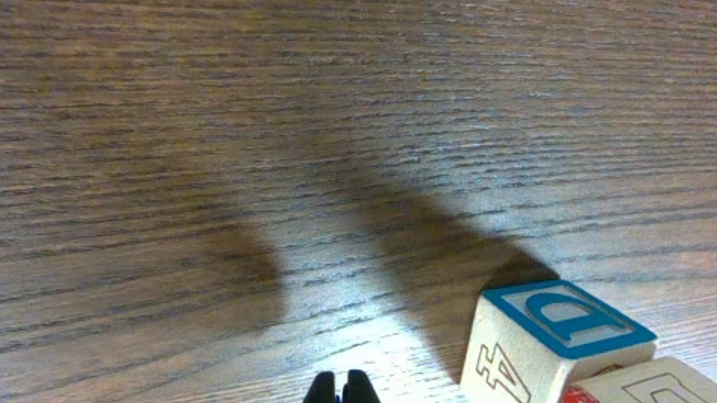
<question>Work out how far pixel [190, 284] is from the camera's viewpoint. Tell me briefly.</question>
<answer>Looks like 0.092 m.</answer>
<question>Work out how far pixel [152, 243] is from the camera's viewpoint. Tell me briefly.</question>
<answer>Looks like 0.087 m.</answer>
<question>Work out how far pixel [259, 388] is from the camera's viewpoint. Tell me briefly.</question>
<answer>Looks like 0.107 m.</answer>
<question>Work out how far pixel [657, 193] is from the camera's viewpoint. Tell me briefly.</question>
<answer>Looks like 0.141 m.</answer>
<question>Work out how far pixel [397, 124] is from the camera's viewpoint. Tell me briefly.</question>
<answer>Looks like 0.100 m.</answer>
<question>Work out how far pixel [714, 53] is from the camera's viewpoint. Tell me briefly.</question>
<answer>Looks like 0.131 m.</answer>
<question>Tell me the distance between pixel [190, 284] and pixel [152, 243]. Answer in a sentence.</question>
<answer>It's about 0.011 m.</answer>
